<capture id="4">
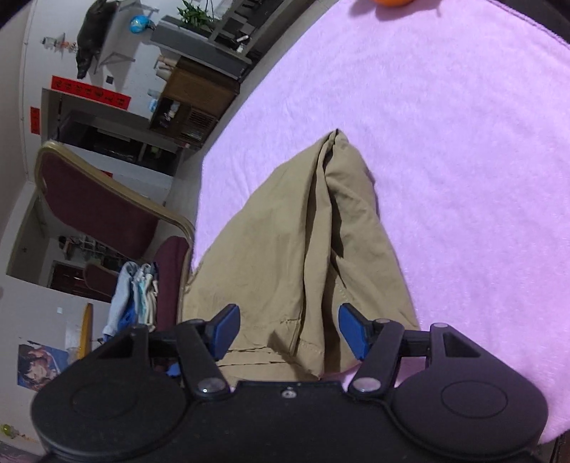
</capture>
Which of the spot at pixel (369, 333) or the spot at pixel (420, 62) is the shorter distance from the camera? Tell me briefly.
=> The closer one is the spot at pixel (369, 333).
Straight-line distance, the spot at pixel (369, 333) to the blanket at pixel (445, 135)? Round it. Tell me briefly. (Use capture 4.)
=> ~0.16 metres
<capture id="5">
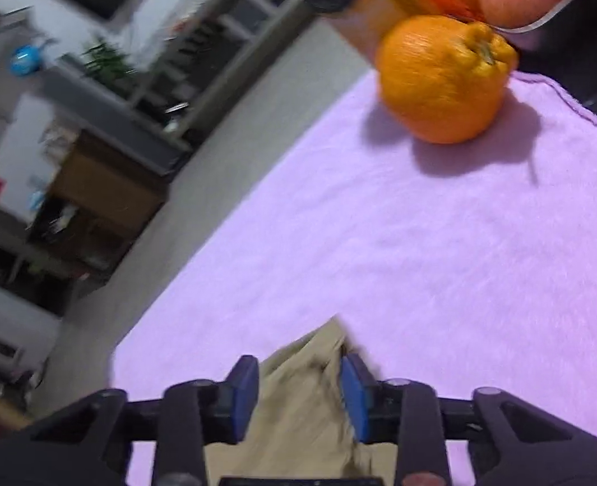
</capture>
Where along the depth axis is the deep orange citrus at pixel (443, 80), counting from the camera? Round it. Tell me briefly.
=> 0.24 metres.
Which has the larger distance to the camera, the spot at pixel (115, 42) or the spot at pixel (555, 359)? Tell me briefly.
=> The spot at pixel (115, 42) is deeper.
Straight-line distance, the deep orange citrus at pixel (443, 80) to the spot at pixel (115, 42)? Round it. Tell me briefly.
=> approx 2.20 metres
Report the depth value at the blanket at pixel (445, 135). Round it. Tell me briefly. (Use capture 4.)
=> Around 0.16 metres.
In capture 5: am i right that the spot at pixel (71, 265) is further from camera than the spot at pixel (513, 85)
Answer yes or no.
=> yes
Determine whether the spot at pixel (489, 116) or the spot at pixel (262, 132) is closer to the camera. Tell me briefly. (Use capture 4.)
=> The spot at pixel (489, 116) sits closer.
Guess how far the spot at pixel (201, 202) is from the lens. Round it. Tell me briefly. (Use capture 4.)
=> About 0.59 metres.
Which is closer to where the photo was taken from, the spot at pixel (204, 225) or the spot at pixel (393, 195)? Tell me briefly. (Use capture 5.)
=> The spot at pixel (393, 195).
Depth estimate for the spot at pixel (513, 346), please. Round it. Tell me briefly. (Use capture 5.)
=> About 0.19 metres.
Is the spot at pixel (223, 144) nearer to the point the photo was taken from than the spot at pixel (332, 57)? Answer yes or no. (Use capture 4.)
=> no
